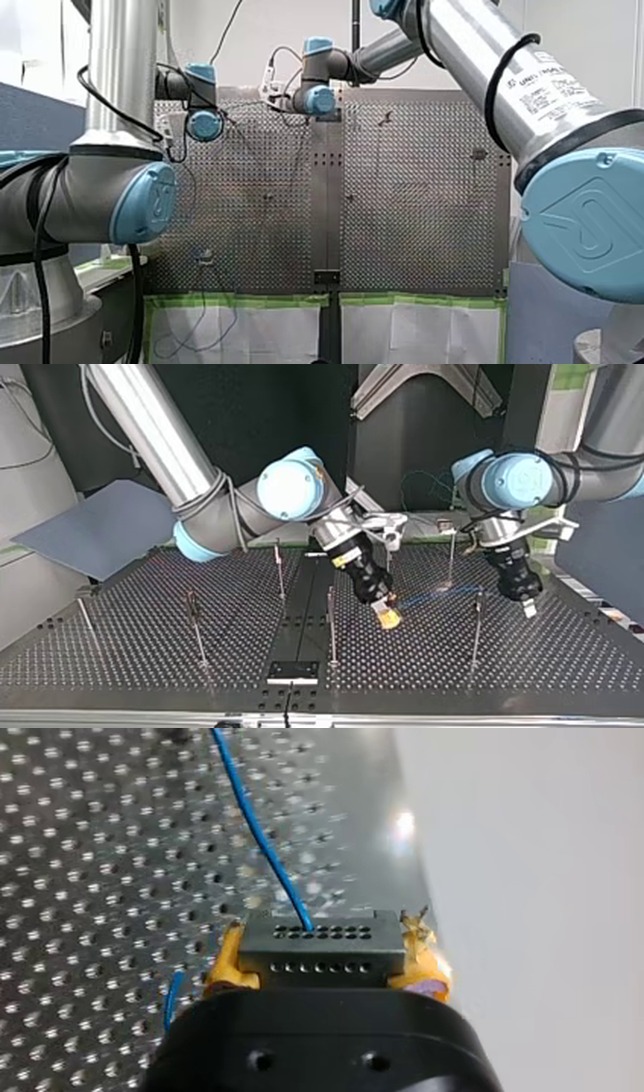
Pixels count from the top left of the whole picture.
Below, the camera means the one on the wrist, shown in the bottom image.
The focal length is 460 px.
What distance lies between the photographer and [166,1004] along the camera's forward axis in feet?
0.933

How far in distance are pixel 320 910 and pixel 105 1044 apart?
0.158 metres

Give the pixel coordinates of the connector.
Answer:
[322, 950]

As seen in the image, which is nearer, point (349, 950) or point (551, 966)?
point (349, 950)

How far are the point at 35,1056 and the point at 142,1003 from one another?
0.233 feet

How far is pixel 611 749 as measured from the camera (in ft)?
1.089

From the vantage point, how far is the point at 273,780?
31.1 cm

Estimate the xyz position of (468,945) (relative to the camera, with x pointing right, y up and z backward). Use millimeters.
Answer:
(101, -16, -319)

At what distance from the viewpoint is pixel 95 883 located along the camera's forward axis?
0.950ft

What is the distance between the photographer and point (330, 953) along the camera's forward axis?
0.386 ft

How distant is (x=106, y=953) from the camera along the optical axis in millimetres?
286

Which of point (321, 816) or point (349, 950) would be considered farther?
point (321, 816)

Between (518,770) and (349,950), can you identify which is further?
(518,770)

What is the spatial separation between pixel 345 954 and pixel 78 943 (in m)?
0.229

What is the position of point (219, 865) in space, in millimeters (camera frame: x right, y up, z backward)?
(-68, 38, -299)

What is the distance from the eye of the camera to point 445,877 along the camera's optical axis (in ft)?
1.053

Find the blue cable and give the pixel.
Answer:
(262,842)

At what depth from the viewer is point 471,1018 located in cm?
31.5

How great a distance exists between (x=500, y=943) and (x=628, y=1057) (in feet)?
0.405
